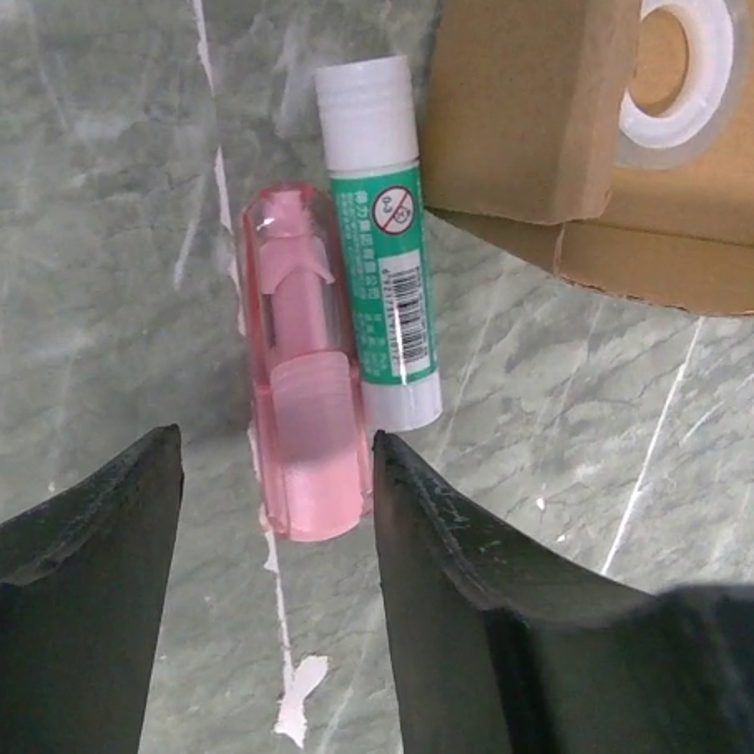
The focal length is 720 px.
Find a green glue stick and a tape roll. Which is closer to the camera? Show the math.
Green glue stick: pixel (362, 88), depth ≈ 14.1 cm
Tape roll: pixel (686, 123), depth ≈ 17.8 cm
Compare the depths: 14.1 < 17.8
Closer to the camera: green glue stick
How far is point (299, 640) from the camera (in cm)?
20.2
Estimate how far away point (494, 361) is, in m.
0.194
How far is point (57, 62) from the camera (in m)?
0.137
